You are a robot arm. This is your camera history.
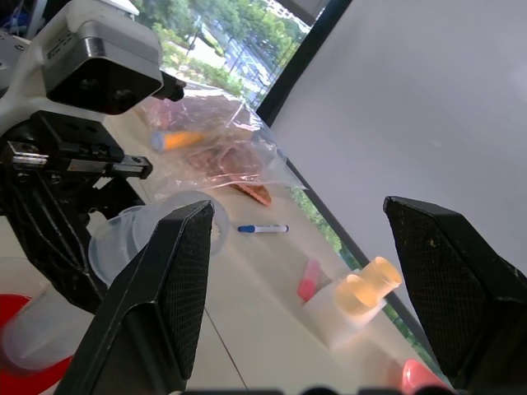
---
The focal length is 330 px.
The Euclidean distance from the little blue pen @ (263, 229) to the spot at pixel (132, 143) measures 10.9 inches.
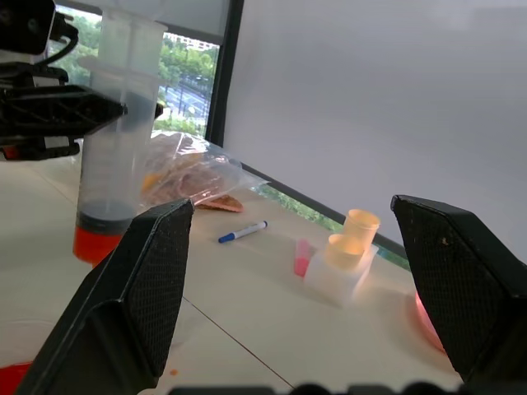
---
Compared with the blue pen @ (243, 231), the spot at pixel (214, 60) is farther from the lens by 15.0 inches.
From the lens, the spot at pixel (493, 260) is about 2.5 inches away.
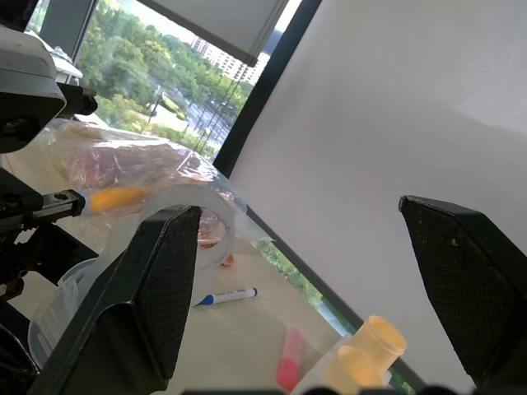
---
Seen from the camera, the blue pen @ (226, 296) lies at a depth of 18.2 inches.
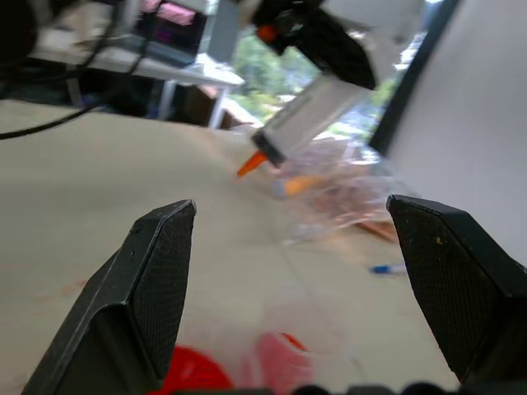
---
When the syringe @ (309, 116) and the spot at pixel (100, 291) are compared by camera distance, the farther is the syringe @ (309, 116).
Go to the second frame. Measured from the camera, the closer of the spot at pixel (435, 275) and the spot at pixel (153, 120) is the spot at pixel (435, 275).
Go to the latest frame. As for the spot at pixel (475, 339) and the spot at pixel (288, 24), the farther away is the spot at pixel (288, 24).
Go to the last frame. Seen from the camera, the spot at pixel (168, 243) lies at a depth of 3.1 inches.
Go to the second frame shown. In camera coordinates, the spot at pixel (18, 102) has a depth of 7.8 inches.
